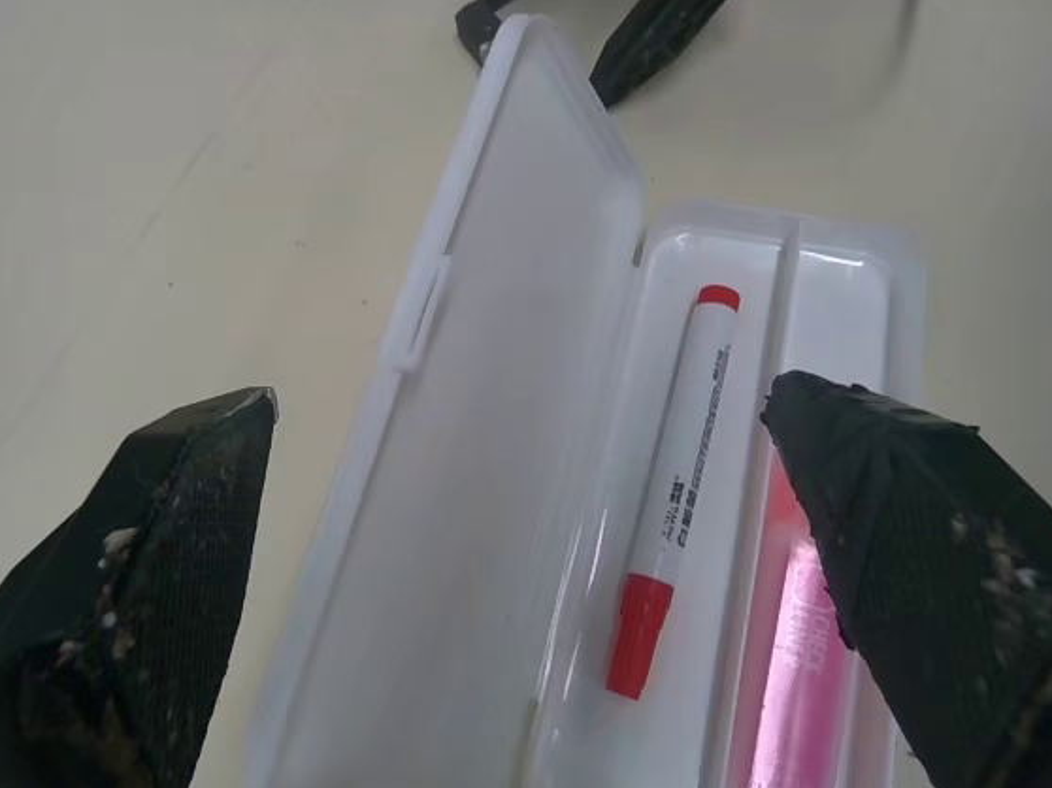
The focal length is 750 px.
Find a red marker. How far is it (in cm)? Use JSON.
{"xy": [662, 532], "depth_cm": 20.3}
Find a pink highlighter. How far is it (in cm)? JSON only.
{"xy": [800, 730], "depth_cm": 17.7}
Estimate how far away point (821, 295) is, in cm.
23.0
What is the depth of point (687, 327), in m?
0.234
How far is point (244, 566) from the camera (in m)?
0.090
